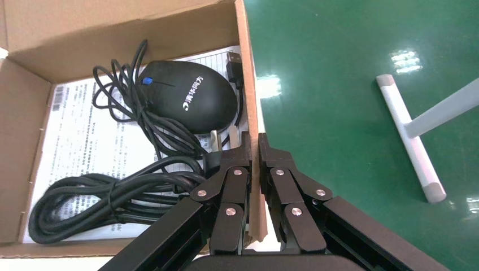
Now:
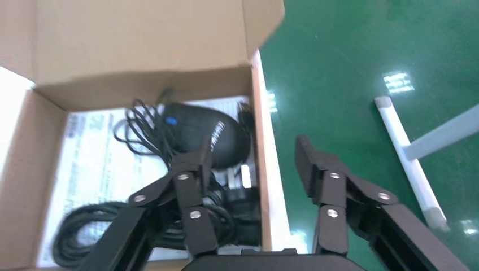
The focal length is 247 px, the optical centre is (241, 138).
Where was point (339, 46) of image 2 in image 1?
[341, 24]
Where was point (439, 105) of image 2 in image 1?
[443, 82]
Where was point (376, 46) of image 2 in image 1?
[379, 22]
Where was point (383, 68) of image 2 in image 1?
[386, 46]
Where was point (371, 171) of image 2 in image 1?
[372, 149]
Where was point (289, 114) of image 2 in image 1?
[290, 96]
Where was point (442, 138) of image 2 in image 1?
[442, 113]
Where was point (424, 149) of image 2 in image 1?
[425, 126]
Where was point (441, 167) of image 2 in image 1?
[443, 144]
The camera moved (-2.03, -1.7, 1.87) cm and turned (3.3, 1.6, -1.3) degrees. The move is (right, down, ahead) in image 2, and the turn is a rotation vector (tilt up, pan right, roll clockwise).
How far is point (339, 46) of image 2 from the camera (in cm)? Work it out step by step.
Match in image 1: (341, 24)
Lens distortion: small
Without the rotation = (341, 24) rotated by (-3.3, -1.6, 1.3) degrees = (333, 44)
Disparity in x = 333 - 339 = -6 px, too small to triangulate
Depth by eye ≈ 115.8 cm
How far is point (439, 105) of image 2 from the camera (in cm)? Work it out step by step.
Match in image 1: (443, 82)
Lens distortion: small
Without the rotation = (443, 82) rotated by (-3.3, -1.6, 1.3) degrees = (431, 102)
Disparity in x = 431 - 439 = -8 px, too small to triangulate
Depth by eye ≈ 104.8 cm
